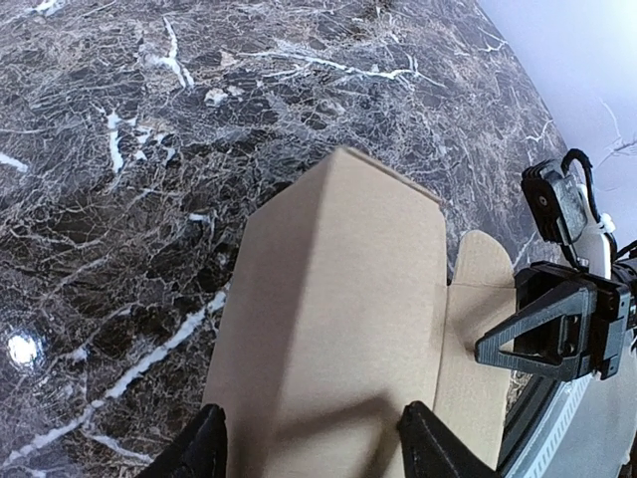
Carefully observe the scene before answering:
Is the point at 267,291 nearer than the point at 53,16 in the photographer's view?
Yes

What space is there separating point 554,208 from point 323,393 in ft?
0.619

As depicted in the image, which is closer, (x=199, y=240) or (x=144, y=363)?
(x=144, y=363)

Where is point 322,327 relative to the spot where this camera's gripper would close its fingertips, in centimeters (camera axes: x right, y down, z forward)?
(0.1, -2.9, 0.3)

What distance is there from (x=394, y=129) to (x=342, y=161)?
0.170 meters

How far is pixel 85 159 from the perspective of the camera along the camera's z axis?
15.5cm

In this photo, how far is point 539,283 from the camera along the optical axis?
20.3 cm

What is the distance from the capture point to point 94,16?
17.1 cm

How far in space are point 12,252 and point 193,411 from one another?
123 millimetres

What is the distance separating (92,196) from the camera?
15.3cm

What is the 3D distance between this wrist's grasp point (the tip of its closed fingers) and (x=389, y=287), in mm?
48

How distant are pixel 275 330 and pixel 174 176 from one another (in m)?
0.115

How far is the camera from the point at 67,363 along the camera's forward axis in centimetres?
12.8

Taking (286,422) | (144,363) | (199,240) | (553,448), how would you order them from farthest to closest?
(553,448) → (199,240) → (144,363) → (286,422)

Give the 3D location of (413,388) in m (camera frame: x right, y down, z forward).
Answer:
(0.033, 0.048, 0.100)

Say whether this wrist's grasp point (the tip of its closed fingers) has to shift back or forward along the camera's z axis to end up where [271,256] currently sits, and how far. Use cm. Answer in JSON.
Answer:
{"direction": "forward", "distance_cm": 3.9}

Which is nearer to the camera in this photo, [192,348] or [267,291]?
[267,291]

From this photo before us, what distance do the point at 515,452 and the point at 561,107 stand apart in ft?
2.064

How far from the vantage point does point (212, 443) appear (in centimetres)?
6.9

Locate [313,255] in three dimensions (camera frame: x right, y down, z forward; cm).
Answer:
(0.1, 0.4, 10.3)

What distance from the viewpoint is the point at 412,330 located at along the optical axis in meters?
0.106

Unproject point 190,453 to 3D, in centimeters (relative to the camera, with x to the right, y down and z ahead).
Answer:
(-2.7, 4.8, 6.4)

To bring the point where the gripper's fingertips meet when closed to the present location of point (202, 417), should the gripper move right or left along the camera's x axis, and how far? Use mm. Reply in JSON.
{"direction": "left", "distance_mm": 31}

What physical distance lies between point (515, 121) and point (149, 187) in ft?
1.492

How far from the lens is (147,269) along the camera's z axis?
159 mm

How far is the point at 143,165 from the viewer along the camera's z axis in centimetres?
16.9

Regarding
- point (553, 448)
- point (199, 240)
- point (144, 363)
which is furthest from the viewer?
point (553, 448)
